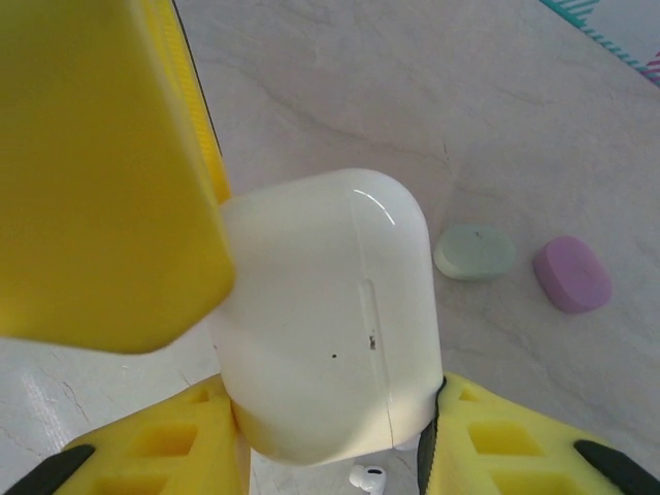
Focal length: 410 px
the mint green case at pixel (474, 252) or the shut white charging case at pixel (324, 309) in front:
The shut white charging case.
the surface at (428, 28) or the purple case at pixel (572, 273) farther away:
The surface at (428, 28).
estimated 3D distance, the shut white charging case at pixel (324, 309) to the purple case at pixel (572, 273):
12 inches.
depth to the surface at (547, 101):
16 inches.
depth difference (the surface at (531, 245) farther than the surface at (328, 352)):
11 inches.
